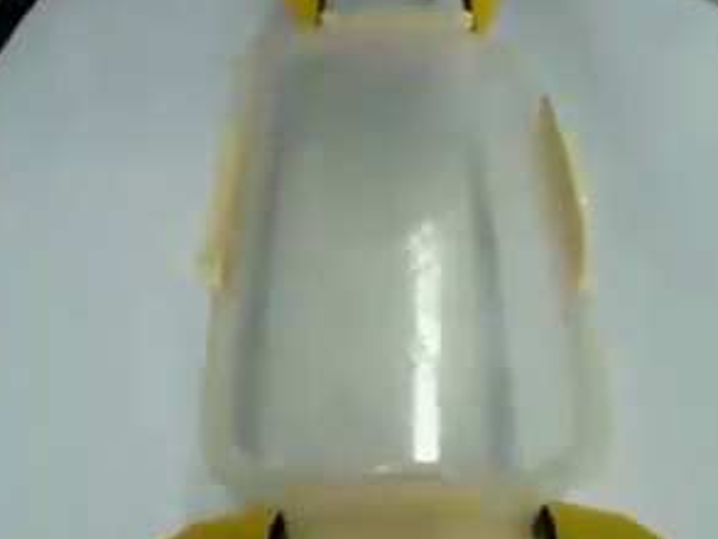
Taking depth into account, pixel (437, 258) and pixel (50, 302) are 0.181m apart.
The z-distance from the camera to pixel (317, 405) is 0.199m.
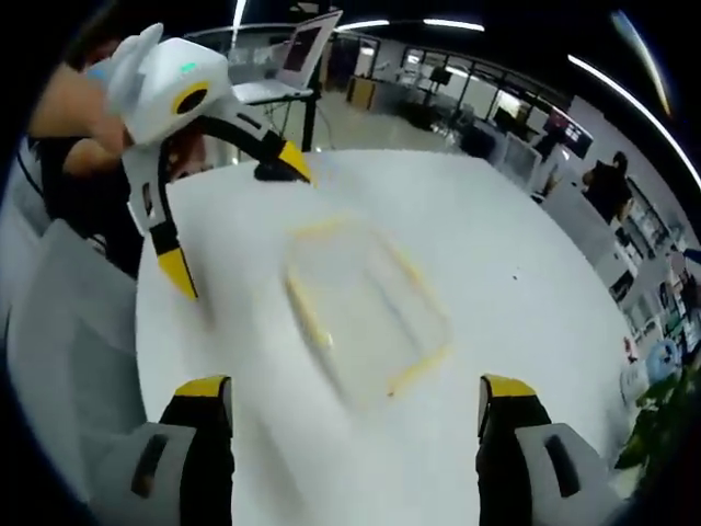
Taking depth into account, pixel (520, 424) and pixel (431, 448) are 0.183m apart.
The z-distance from the camera to pixel (252, 302) is 0.249m.
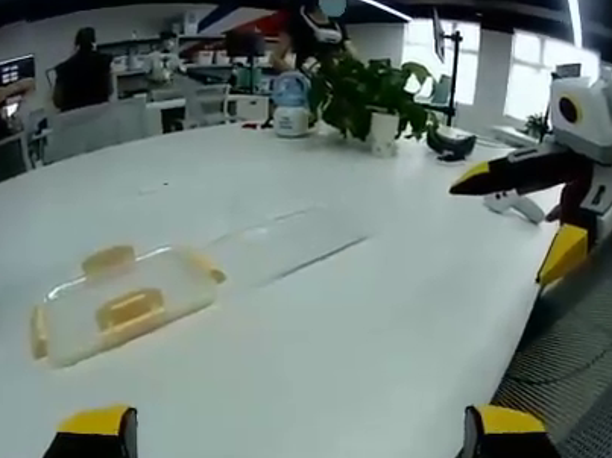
Taking depth into account, pixel (330, 273) and pixel (536, 37) are 6.349m apart.
The z-distance from the camera to pixel (164, 264) is 0.327m.
